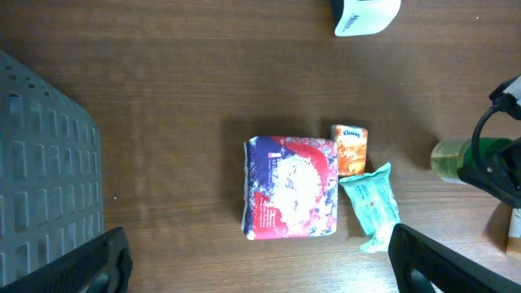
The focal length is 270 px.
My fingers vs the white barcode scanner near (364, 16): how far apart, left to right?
The off-center distance of the white barcode scanner near (364, 16) from the gripper centerline is 15.2 cm right.
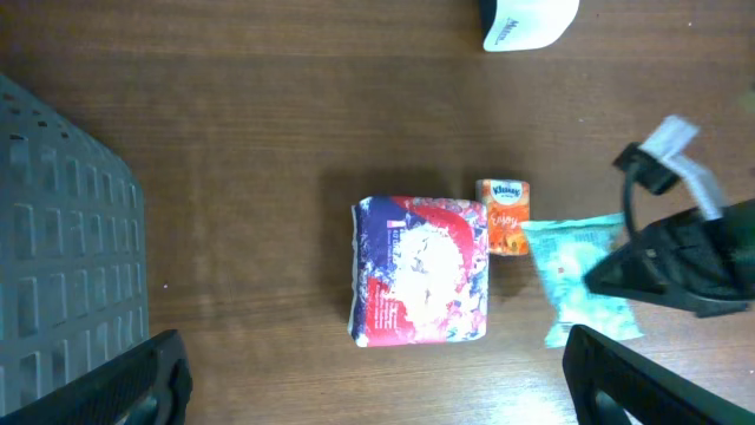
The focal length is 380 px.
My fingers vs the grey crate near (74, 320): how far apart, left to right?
The off-center distance of the grey crate near (74, 320) from the gripper centerline is 18.3 cm left.
